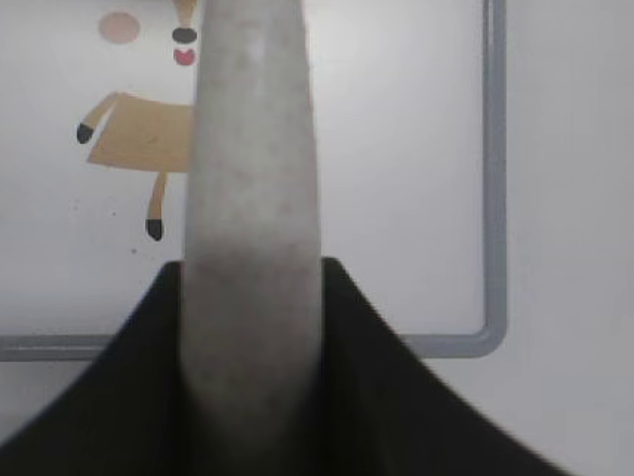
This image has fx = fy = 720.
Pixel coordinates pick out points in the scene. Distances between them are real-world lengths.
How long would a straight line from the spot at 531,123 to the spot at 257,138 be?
Roughly 18.2 cm
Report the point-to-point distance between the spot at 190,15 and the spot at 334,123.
Roughly 6.0 cm
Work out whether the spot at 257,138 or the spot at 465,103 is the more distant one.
The spot at 465,103
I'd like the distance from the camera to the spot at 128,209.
Roughly 23.4 cm
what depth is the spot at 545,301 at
Roughly 25.5 cm
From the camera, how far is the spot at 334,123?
Roughly 24.0 cm
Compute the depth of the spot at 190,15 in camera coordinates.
Roughly 23.2 cm
